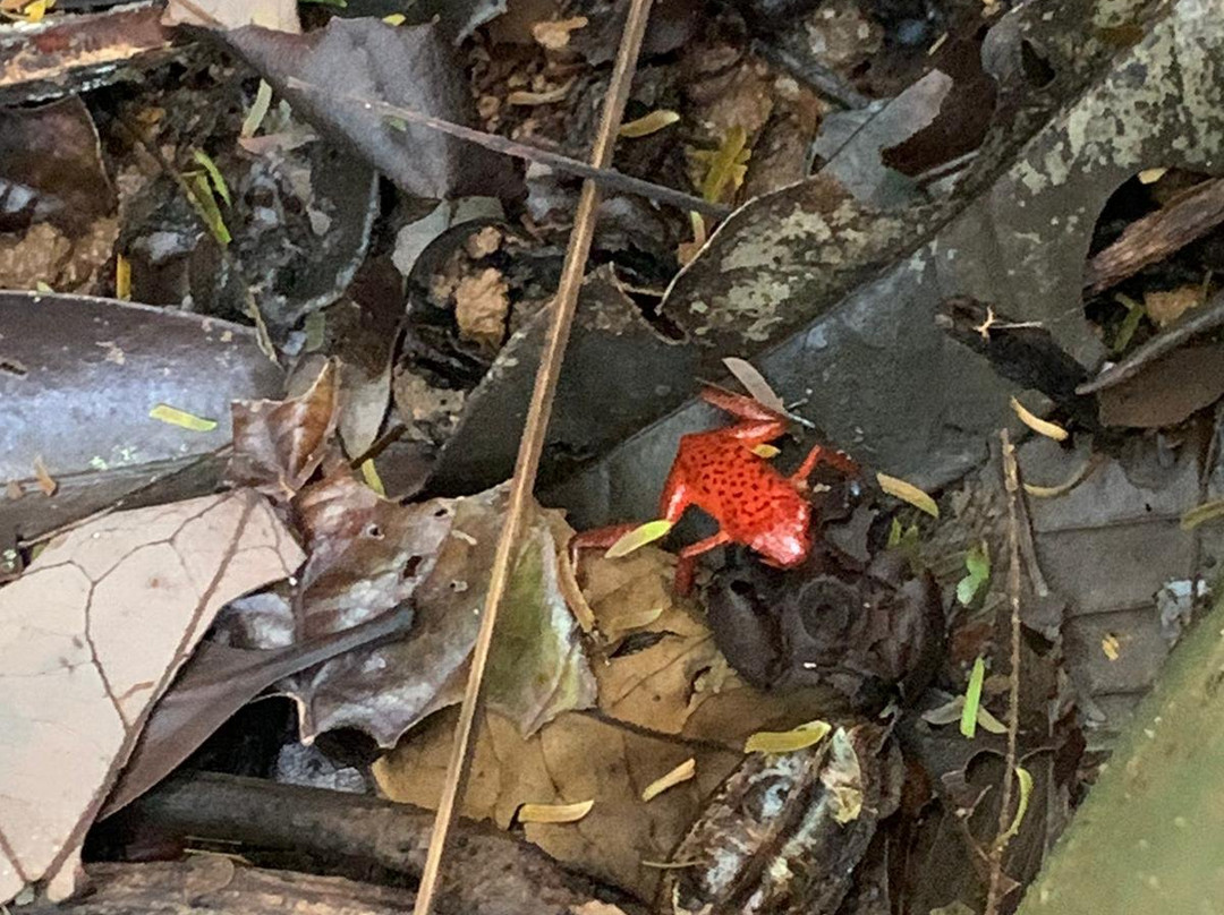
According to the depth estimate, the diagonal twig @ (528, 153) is twenty-four centimetres from the camera.
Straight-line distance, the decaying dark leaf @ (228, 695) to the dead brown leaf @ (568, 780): four centimetres.
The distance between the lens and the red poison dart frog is twenty-five centimetres.
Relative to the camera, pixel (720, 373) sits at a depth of twenty-five centimetres.
